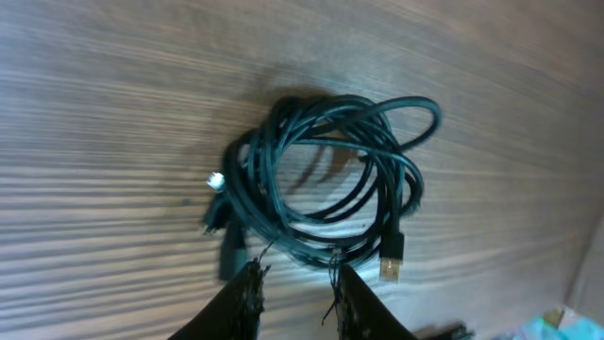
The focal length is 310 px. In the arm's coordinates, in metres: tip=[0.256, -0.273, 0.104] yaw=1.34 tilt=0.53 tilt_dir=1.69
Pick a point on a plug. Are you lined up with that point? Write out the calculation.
Plug: at (393, 241)
Spot straight below the gripper: (212, 179)
Gap right in the picture ≈ 0.100 m
Gap up in the picture ≈ -0.041 m
Picture right, in the arm's axes = (cos(yaw), sin(yaw)) = (cos(1.34), sin(1.34)) = (0.229, 0.973)
Picture up, in the arm's axes = (-sin(yaw), cos(yaw)) = (-0.973, 0.229)
Move = gap right × picture right + gap up × picture up = 0.100 × (0.229, 0.973) + (-0.041) × (-0.973, 0.229) = (0.063, 0.088) m
Target = tip + move = (0.256, -0.273) + (0.063, 0.088) = (0.319, -0.185) m
Length of the move = √(0.063² + 0.088²) = 0.108 m
Lined up (within 0.02 m)? 0.108 ≥ 0.02, so no
